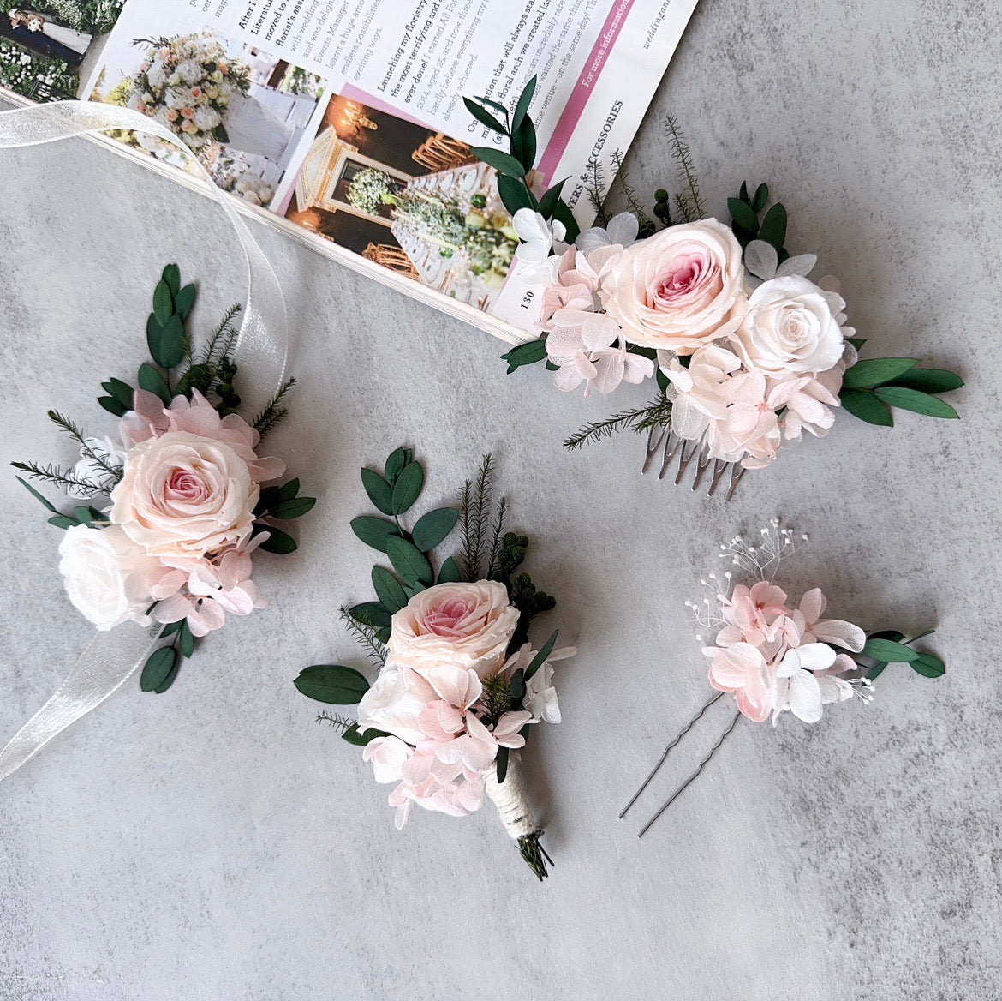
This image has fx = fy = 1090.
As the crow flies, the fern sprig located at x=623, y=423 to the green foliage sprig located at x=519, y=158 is 10.6 centimetres.
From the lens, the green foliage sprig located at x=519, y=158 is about 39.9 centimetres away.
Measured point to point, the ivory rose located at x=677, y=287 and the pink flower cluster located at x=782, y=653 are 13.7 centimetres apart.
